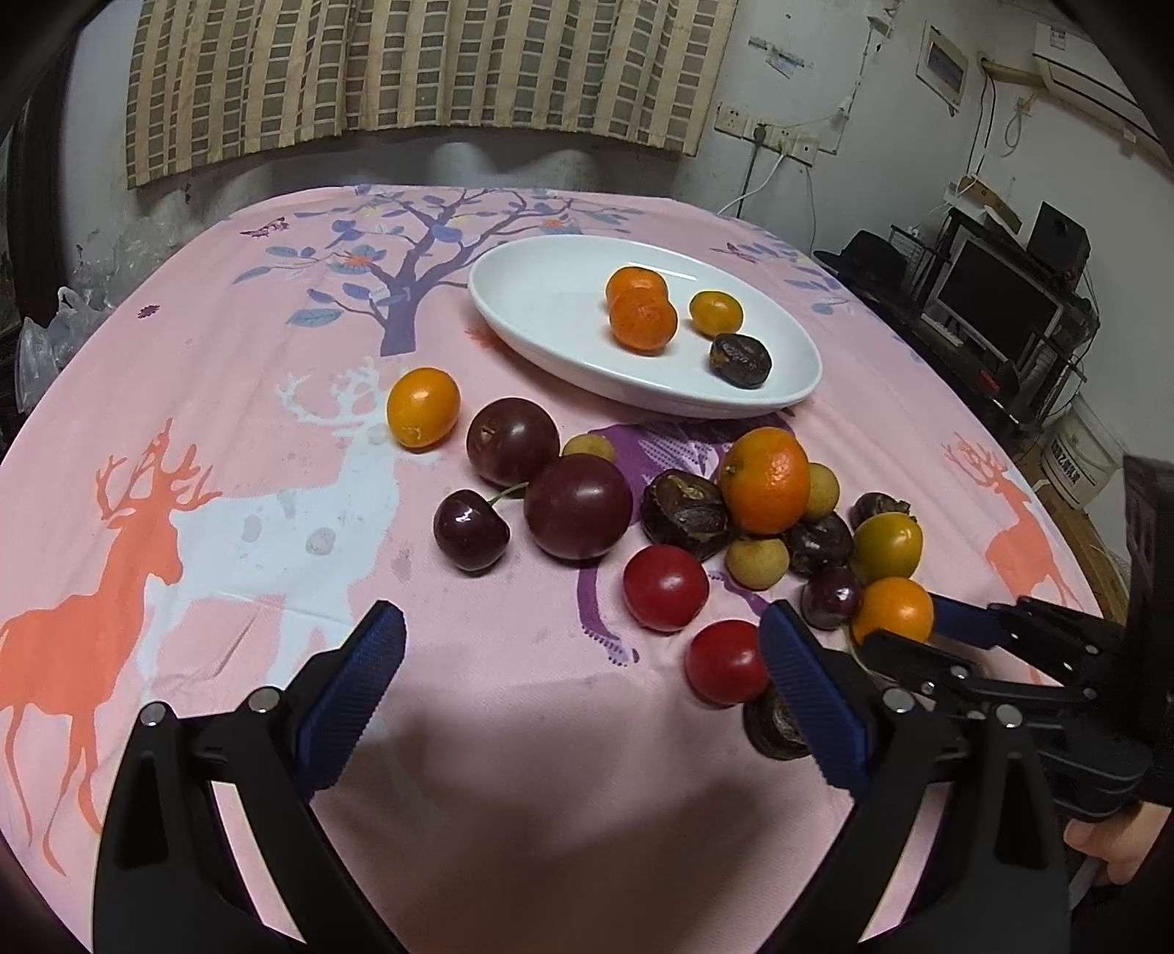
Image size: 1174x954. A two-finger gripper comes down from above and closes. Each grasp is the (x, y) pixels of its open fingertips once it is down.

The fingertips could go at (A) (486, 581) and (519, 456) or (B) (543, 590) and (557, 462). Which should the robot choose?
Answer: B

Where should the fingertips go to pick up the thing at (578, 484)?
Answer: [[552, 606], [558, 454]]

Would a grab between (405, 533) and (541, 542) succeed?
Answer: No

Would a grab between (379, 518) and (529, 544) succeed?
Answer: No

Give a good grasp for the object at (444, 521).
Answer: [[462, 603], [493, 492]]

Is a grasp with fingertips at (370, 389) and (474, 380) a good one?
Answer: No

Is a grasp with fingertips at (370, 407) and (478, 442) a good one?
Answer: Yes

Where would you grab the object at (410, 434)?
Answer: [[368, 426], [482, 414]]

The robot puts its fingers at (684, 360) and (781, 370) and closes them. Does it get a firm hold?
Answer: Yes

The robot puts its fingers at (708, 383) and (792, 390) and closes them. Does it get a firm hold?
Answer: No

